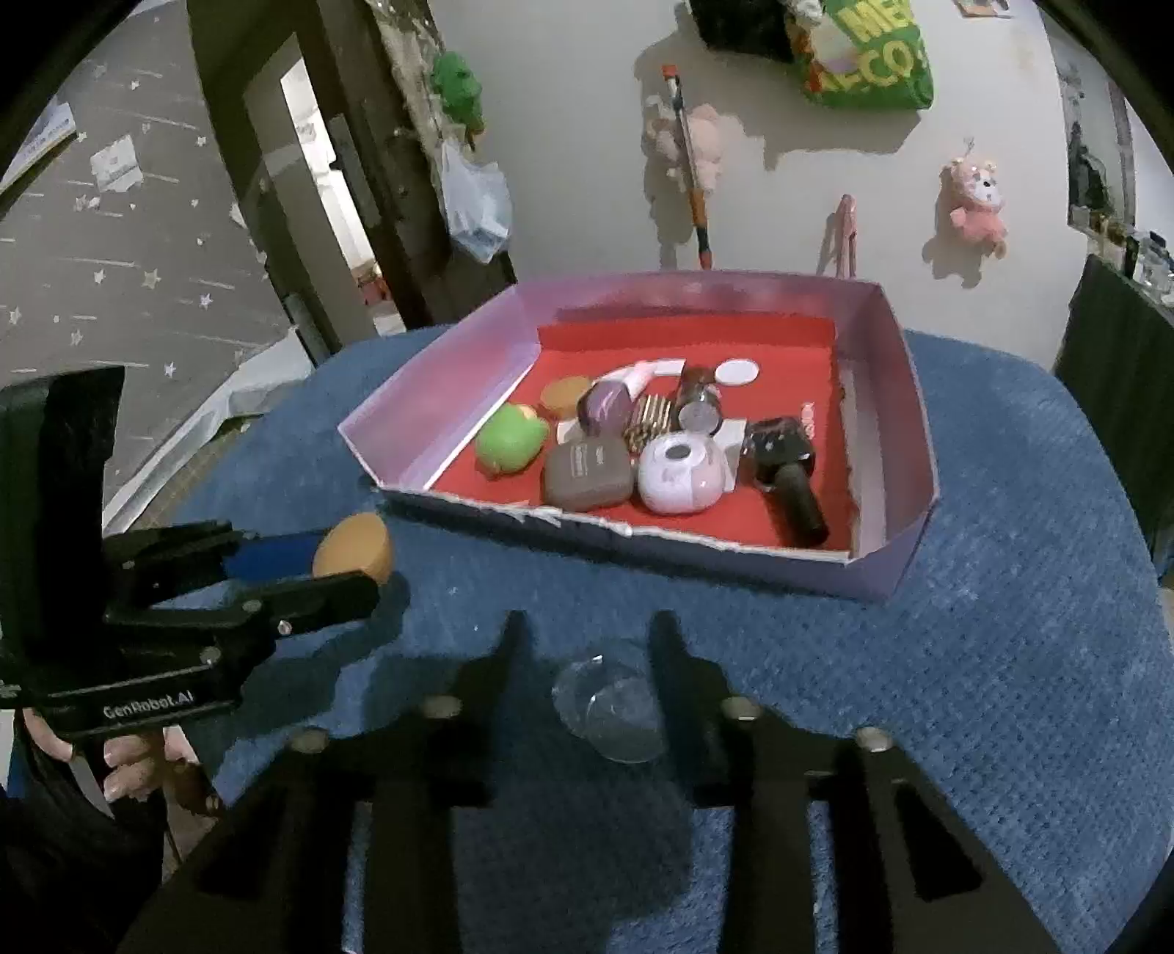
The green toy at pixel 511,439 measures 0.047 m across.
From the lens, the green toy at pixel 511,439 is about 0.267 m away.
